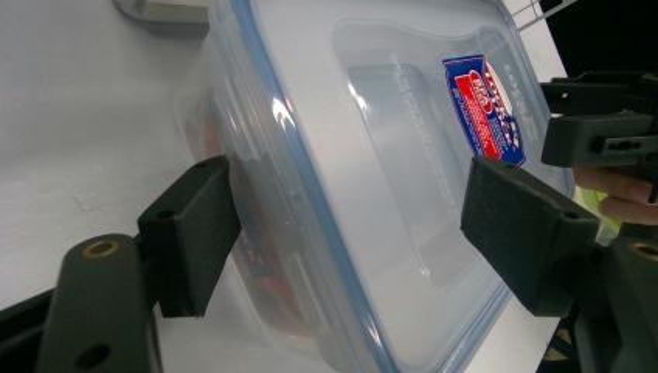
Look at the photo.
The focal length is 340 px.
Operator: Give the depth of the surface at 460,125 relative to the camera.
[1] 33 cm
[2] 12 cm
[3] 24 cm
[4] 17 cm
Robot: 2
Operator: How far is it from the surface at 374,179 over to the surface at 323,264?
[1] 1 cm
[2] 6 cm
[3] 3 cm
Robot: 3
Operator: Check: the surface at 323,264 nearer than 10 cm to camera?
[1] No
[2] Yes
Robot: 2
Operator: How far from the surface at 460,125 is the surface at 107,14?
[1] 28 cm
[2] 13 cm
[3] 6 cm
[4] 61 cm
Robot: 2
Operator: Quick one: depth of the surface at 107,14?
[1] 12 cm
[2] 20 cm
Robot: 1
